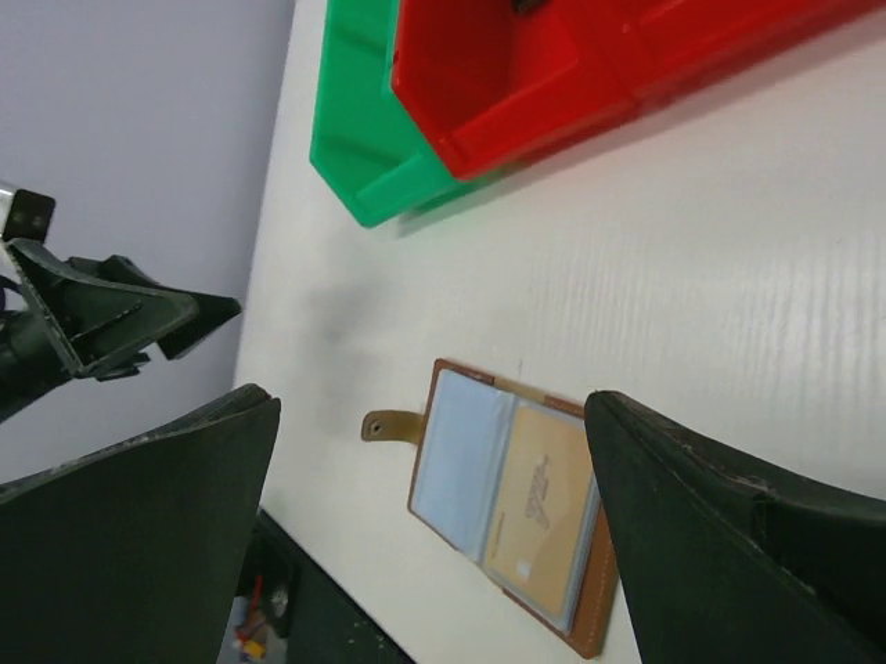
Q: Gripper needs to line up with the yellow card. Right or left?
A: right
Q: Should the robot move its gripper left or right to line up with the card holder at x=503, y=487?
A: right
